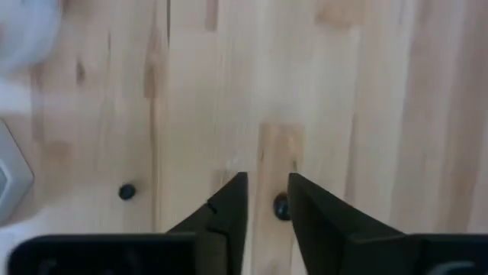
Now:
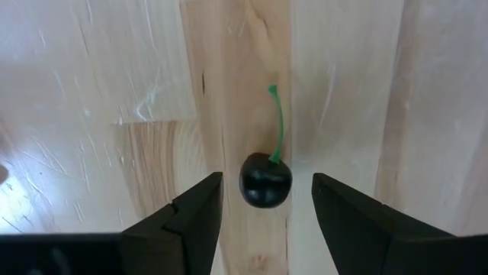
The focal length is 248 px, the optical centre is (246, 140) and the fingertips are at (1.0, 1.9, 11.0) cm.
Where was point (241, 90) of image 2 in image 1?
[279, 162]
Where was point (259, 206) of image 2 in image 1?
[282, 219]
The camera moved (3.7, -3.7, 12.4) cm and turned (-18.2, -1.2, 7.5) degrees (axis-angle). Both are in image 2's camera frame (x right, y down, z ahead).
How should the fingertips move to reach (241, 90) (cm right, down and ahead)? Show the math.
In image 1: (279, 162)
Lens distortion: small
Without the rotation = (279, 162) rotated by (18.2, 1.2, -7.5) degrees = (283, 77)
Shift in x = 283 - 241 = 42 px
Pixels from centre = 283 - 246 = 37 px
Depth = (focal length * move right - pixels from centre * move ahead) / shift = (248 * 3.7 - 37 * 12.4) / 42 = (917.6 - 458.8) / 42 = 458.8 / 42 = 10.9 cm
Right of the camera = (x - centre x) * depth / focal length = (241 - 246) * 10.9 / 248 = -0.2 cm
Down from the camera = (y - centre y) * depth / focal length = (90 - 140) * 10.9 / 248 = -2.2 cm
From the fingertips = (right, down, depth) - fingertips = (-0.2, -2.2, 10.9) - (1.0, 1.9, 11.0) = (-1.2, -4.1, -0.1) cm
Between the fingers? no
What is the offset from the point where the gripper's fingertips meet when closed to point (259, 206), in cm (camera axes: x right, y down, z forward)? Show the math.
In image 1: (282, 219)
Lens distortion: small
Without the rotation = (282, 219) rotated by (18.2, 1.2, -7.5) degrees = (290, 133)
Shift in y = 133 - 206 = -73 px
Pixels from centre = 133 - 140 = -7 px
Depth = (focal length * move down - pixels from centre * move ahead) / shift = (248 * (-3.7) - (-7) * 12.4) / (-73) = (-917.6 - (-86.8)) / (-73) = -830.8 / (-73) = 11.4 cm
Right of the camera = (x - centre x) * depth / focal length = (259 - 246) * 11.4 / 248 = 0.6 cm
Down from the camera = (y - centre y) * depth / focal length = (206 - 140) * 11.4 / 248 = 3.0 cm
From the fingertips = (right, down, depth) - fingertips = (0.6, 3.0, 11.4) - (1.0, 1.9, 11.0) = (-0.4, 1.1, 0.4) cm
Between the fingers? maybe
